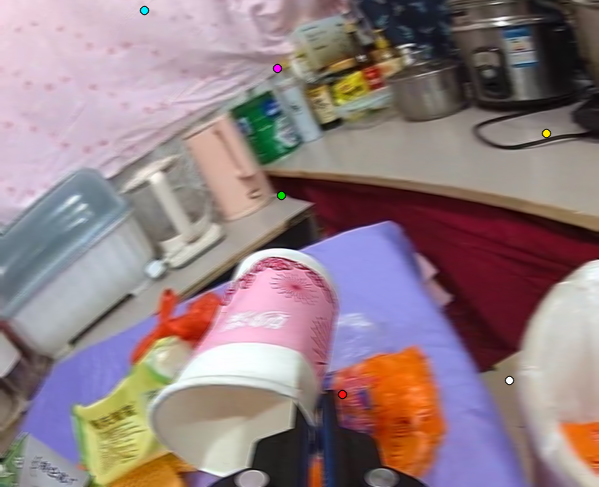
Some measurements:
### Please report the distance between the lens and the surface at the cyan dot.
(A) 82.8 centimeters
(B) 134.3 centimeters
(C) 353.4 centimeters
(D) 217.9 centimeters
A

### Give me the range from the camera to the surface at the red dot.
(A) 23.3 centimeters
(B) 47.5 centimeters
A

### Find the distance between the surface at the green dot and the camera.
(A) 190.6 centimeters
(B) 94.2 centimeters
B

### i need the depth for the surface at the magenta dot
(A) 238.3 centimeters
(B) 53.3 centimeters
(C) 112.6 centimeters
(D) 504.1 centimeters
C

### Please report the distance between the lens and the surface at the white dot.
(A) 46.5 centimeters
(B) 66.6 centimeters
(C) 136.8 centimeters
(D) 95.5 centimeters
A

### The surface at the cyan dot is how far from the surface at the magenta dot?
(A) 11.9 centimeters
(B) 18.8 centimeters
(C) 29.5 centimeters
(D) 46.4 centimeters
D

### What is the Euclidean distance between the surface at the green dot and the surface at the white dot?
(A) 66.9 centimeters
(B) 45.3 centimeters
A

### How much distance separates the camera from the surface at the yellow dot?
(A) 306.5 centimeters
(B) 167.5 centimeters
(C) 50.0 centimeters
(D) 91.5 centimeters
C

